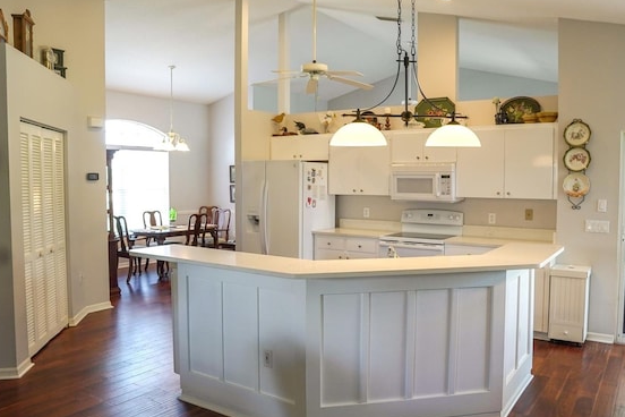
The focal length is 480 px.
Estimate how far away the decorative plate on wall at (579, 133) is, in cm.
442.2
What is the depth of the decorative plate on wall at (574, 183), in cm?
445.3
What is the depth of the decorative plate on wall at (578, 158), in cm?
442.2
